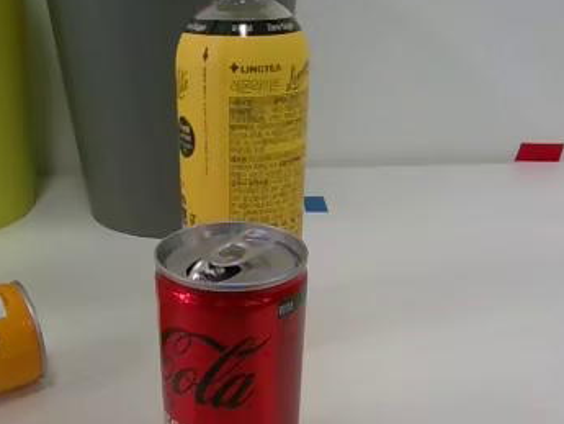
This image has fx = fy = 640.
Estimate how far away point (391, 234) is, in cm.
48.7
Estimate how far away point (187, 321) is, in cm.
20.6
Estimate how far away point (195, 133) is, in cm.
29.6
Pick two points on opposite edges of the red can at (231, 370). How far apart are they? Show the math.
Physical span ~ 4.9 cm
Opposite edges: (162, 370), (299, 370)
Span in pixels = 299 - 162 = 137 px
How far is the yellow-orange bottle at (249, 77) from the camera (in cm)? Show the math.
Physical span ~ 5.9 cm
Opposite edges: (177, 77), (308, 77)
Span in pixels = 308 - 177 = 131 px
Distance from the camera = focal length * physical span / span in pixels = 640 * 5.9 / 131 = 28.8 cm
